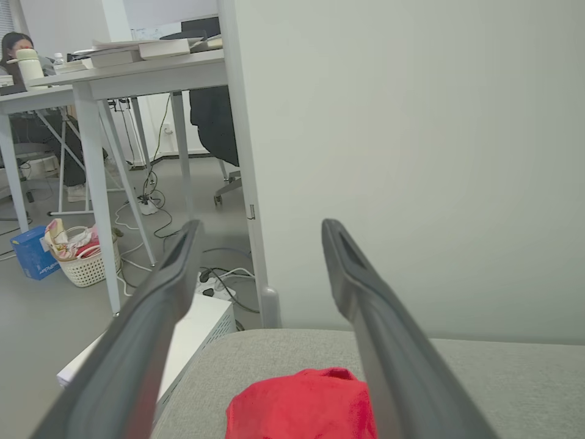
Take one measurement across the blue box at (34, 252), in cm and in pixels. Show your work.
True span ≈ 21.2 cm
Endpoints: (26, 232), (45, 276)
Span in the image = √((45 − 26)² + (276 − 232)²) = 48 px
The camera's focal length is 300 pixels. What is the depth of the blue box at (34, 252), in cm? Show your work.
Depth = focal length × true span / span in the image = 300 × 21.2 / 48 = 132.5 cm
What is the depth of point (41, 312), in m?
1.08
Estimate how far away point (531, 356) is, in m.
0.33
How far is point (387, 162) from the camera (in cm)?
48.6
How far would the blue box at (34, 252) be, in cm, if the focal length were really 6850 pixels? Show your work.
Depth = focal length × true span / span in the image = 6850 × 21.2 / 48 = 3025.4 cm
